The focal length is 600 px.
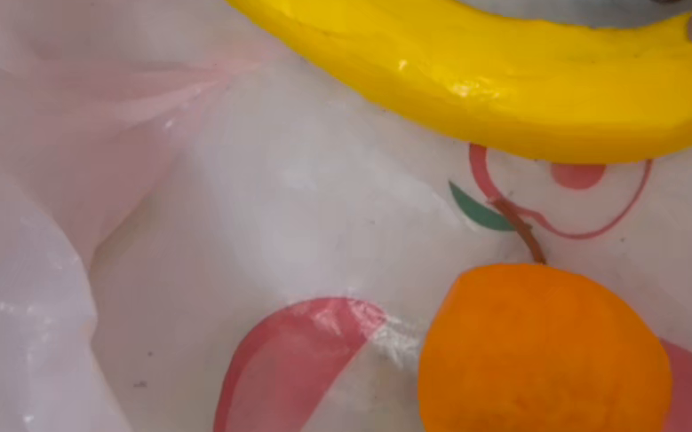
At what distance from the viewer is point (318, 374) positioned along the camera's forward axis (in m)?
0.171

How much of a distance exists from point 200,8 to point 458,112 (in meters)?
0.092

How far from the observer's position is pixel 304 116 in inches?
6.92

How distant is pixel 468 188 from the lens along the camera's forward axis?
0.162 meters

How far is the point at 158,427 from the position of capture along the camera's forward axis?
18.3 centimetres

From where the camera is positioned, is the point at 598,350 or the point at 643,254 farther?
the point at 643,254

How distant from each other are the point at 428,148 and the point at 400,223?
21 millimetres

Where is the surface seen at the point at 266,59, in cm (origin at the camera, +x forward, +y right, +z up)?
(18.0, -2.3, 4.3)

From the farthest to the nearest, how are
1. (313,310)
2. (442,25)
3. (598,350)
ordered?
(313,310) → (442,25) → (598,350)

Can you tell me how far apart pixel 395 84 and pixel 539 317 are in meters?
0.061

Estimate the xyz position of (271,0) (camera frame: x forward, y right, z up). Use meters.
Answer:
(0.149, -0.017, 0.050)

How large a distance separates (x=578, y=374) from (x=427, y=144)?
0.073m

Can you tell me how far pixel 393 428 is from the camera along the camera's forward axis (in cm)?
16.5

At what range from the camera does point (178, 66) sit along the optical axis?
18.7 centimetres

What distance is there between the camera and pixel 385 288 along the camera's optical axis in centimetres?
16.7

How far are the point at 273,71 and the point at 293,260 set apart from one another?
0.052m

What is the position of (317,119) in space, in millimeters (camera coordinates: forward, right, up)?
(175, -7, 26)

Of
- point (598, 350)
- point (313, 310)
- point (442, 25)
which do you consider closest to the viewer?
point (598, 350)

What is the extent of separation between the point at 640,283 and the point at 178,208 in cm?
13.3

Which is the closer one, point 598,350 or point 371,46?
point 598,350

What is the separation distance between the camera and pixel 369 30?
0.141 m

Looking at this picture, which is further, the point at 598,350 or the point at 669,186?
the point at 669,186

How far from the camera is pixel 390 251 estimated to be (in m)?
0.167
